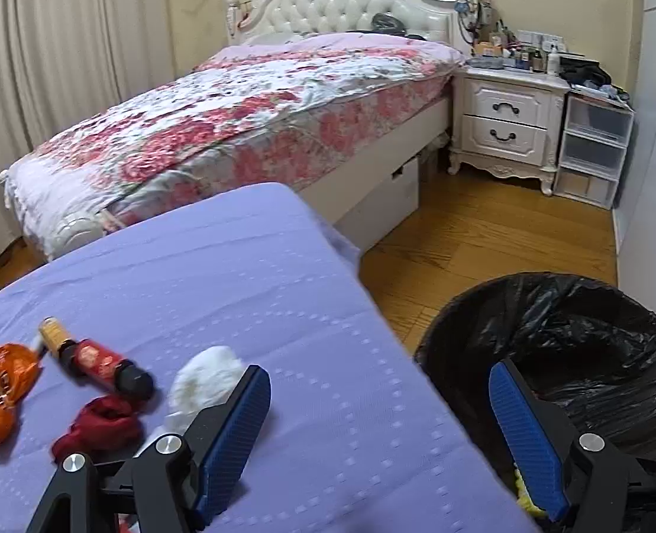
**need distance pixel (600, 421) to pixel (565, 96)
Measure in metres. Round it. Answer in JSON.**
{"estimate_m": 1.52}

**does the camera sit more than 0.6 m from pixel (565, 96)
Answer in JSON.**
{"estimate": true}

**Pixel (628, 165) — depth, in metres? Round it. Answer in JSON.**
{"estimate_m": 1.19}

**i need the depth for pixel (151, 338)
Measure in metres. Round it. Answer in JSON.**
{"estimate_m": 0.23}

**Does the gap between the lens and pixel (496, 124) exceed 0.7 m? Answer in JSON.**
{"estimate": true}

**Between pixel (109, 97) and pixel (600, 421), what's closest to the camera? Answer in JSON.**
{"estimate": "pixel (600, 421)"}

**i need the depth for pixel (467, 443)
Measure in metres. Round it. Answer in JSON.**
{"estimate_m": 0.15}

